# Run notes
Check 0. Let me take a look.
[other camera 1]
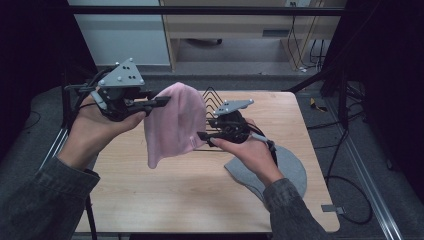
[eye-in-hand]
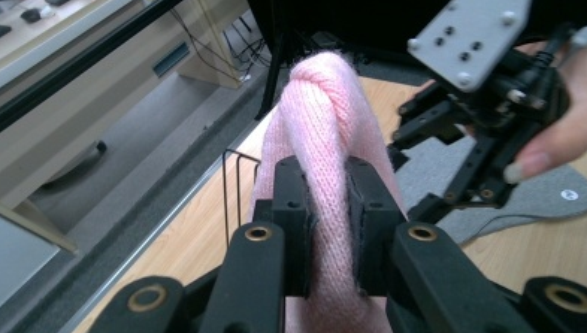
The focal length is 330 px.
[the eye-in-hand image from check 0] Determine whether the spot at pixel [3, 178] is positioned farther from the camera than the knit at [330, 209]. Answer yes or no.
yes
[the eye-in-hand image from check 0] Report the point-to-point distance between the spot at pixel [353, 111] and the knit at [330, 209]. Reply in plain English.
Around 0.036m.
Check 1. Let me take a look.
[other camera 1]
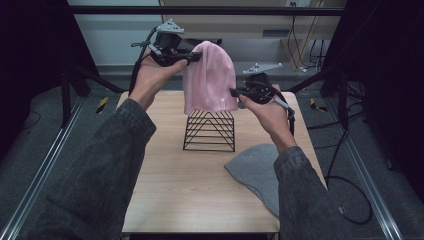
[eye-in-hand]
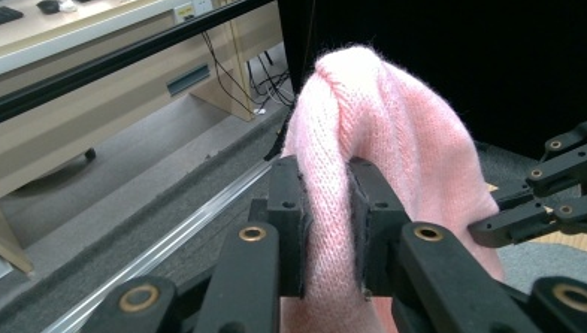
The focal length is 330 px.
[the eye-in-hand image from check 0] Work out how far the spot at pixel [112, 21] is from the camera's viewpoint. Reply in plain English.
Estimated at 1.224m.
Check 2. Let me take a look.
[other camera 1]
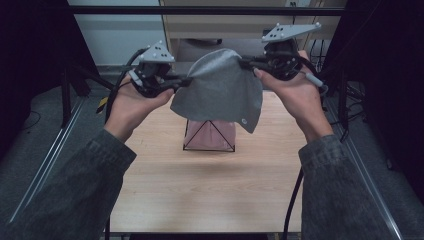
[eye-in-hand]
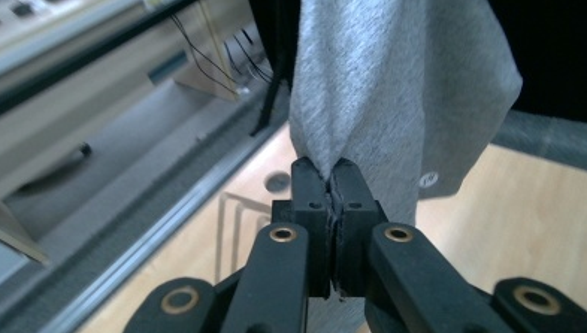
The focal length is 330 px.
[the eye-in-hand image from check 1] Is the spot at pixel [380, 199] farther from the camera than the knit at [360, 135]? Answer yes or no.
no
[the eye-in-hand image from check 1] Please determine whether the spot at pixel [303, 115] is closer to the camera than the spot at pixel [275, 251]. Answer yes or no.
no
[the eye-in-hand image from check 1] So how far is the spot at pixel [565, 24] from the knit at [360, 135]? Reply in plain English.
1.221m
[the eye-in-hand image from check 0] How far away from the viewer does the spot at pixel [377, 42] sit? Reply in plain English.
It's 1.591m away.
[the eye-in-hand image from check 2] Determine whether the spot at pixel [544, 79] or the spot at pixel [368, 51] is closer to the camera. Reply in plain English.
The spot at pixel [368, 51], by the look of it.
